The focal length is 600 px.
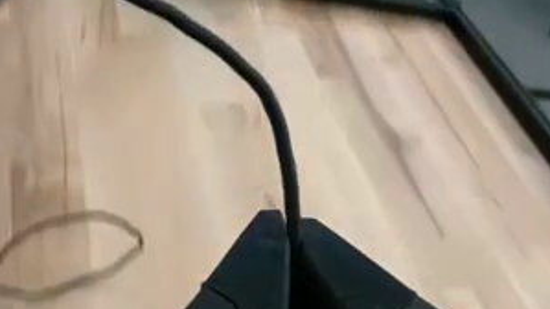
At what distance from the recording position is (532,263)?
1.597 ft

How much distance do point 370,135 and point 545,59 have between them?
2468 millimetres

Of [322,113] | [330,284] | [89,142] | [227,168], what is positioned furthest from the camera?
[322,113]

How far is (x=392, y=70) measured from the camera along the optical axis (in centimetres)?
60.5

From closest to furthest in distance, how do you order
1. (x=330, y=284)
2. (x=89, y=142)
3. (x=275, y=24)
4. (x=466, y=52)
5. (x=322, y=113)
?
(x=330, y=284), (x=89, y=142), (x=322, y=113), (x=275, y=24), (x=466, y=52)

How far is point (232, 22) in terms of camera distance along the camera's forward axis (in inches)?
21.80

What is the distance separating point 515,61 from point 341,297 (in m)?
2.733

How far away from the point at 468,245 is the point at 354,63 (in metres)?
0.209

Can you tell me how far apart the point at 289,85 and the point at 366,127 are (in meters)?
0.076

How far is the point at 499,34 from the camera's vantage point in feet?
8.866

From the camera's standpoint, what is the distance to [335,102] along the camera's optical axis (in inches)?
20.89

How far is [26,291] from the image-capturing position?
310mm

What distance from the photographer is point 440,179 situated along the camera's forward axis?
20.27 inches

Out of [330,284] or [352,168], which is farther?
[352,168]

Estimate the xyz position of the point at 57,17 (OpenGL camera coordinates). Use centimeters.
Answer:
(-17.5, 11.0, -46.4)

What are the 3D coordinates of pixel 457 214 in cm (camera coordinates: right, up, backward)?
(14.6, -4.8, -49.1)

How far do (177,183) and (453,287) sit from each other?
209mm

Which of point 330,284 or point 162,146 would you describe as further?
point 162,146

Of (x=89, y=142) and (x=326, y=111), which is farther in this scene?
(x=326, y=111)

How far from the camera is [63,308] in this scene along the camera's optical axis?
312 millimetres

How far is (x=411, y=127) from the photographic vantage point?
1.802 feet

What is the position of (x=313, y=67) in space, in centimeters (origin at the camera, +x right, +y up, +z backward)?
(3.5, 8.2, -55.6)

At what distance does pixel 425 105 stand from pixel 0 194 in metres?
0.399
